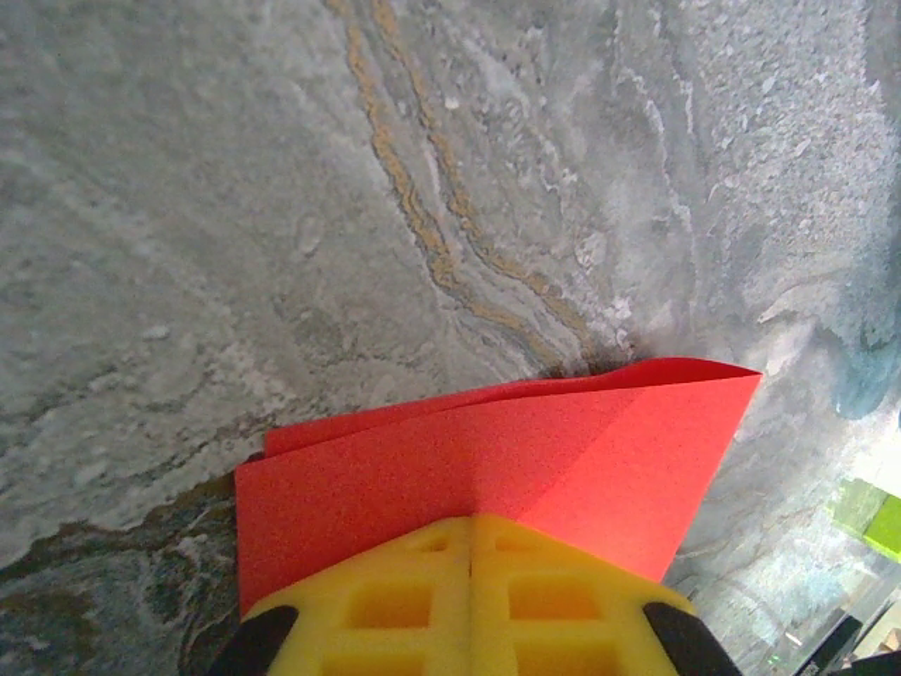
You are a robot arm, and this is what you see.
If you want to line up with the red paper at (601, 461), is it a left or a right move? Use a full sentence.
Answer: Relative to my fingers, the red paper at (601, 461) is on my right.
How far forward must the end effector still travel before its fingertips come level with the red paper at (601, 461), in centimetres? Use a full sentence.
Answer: The forward distance from the fingertips along the gripper's pointing direction to the red paper at (601, 461) is 1.1 centimetres.
